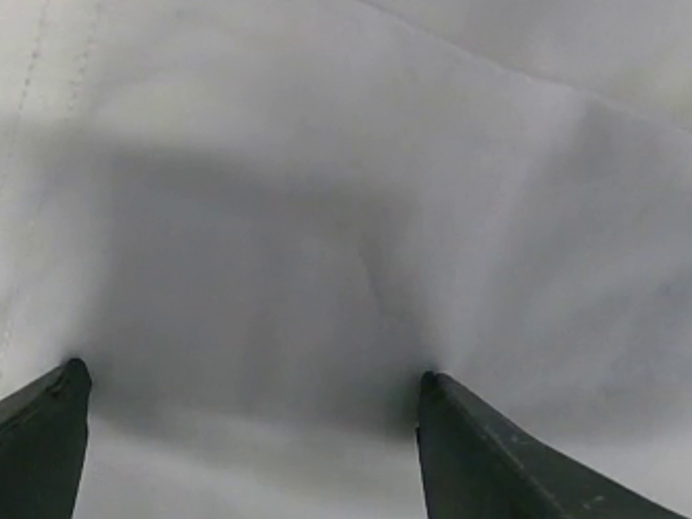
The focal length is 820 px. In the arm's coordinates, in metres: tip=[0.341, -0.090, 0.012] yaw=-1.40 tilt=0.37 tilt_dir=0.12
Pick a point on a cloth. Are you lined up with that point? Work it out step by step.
Cloth: pixel (246, 144)
Where the gripper would land: (250, 387)
Offset right in the image: about 0.000 m
Offset up in the image: about 0.046 m
Image right, in the arm's axes = (cos(yaw), sin(yaw)) = (cos(-1.40), sin(-1.40)) = (0.170, -0.985)
Image up, in the arm's axes = (-sin(yaw), cos(yaw)) = (0.985, 0.170)
Move = offset right * image right + offset up * image up = 0.000 * (0.170, -0.985) + 0.046 * (0.985, 0.170) = (0.045, 0.008) m
Target = tip + move = (0.341, -0.090) + (0.045, 0.008) = (0.386, -0.082) m
Distance to move = sqrt(0.045^2 + 0.008^2) = 0.046 m
Lined up (within 0.02 m)? 0.046 >= 0.02, so no
